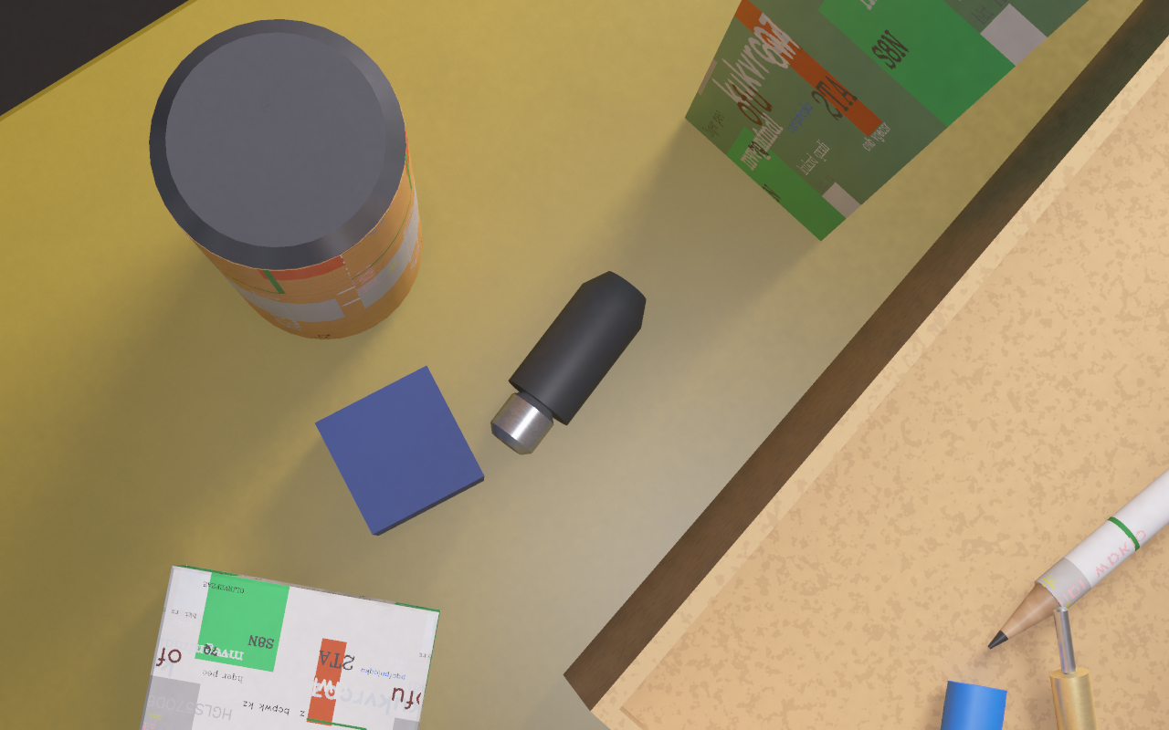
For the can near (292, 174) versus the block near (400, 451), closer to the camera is the can.
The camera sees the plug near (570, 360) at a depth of 49.7 centimeters.
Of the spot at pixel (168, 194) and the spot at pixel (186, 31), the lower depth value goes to the spot at pixel (168, 194).
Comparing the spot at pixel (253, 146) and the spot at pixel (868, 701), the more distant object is the spot at pixel (868, 701).
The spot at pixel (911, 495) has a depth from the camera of 51.6 centimeters.
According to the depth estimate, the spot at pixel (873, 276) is 52.5 centimeters from the camera.
